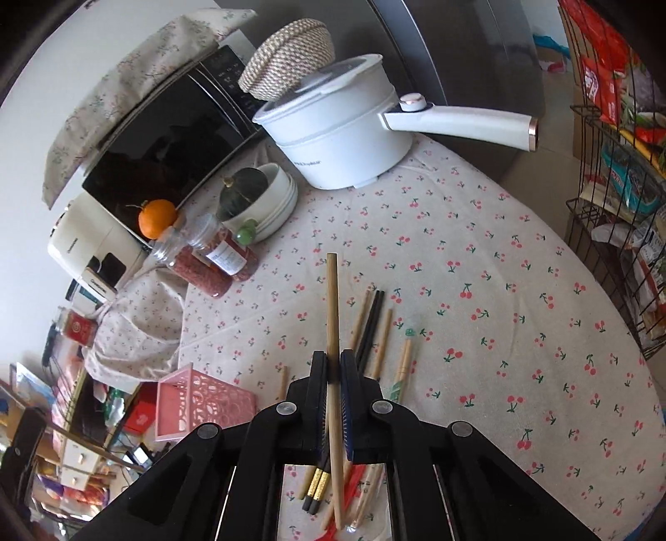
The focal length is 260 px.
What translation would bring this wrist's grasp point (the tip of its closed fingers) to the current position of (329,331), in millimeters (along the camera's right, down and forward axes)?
(-4, -17, 2)

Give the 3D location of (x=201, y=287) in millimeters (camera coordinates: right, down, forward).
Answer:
(-230, -10, 400)

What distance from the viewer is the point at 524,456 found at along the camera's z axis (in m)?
0.13

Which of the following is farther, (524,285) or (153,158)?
(153,158)

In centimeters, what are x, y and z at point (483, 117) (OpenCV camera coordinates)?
(16.4, -19.3, 19.8)

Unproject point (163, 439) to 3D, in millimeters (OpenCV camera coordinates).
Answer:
(-177, 152, 189)

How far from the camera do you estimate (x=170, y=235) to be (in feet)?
1.06

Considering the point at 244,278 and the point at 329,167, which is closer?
the point at 329,167

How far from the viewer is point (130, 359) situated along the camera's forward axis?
0.57 m

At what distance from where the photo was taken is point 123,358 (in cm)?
55.0

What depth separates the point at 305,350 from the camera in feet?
0.96

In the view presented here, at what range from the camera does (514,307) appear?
7.84 inches

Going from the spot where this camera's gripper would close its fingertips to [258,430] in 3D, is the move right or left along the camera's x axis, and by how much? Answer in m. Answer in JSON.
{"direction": "left", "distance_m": 0.024}

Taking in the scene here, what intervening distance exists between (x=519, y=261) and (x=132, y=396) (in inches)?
42.75

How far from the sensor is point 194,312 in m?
0.45

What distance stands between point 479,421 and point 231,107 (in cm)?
67.1

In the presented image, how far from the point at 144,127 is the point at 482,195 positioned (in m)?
0.63

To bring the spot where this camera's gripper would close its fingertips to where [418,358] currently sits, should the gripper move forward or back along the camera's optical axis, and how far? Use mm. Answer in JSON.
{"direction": "forward", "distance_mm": 96}

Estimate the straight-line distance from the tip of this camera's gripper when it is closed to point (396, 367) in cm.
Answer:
12.2

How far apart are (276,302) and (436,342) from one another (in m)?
0.22

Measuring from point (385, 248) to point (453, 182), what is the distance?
144mm

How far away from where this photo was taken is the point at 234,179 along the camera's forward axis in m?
0.40

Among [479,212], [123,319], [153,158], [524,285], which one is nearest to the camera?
[524,285]

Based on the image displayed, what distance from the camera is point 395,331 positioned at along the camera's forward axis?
25.2 cm

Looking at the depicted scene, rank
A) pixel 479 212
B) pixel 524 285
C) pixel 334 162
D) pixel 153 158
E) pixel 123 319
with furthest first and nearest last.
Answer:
pixel 123 319 > pixel 153 158 > pixel 334 162 > pixel 479 212 > pixel 524 285

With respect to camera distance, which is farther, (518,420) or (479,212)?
(479,212)
